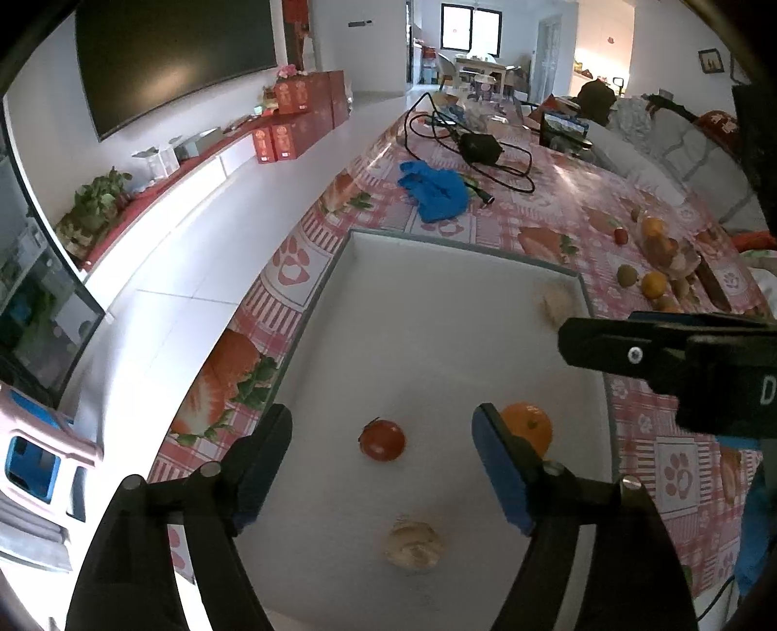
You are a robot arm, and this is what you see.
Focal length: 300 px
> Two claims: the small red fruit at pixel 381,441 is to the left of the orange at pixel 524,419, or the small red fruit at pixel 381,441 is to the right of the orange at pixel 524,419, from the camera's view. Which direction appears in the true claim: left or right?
left
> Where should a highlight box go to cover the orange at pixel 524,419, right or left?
right
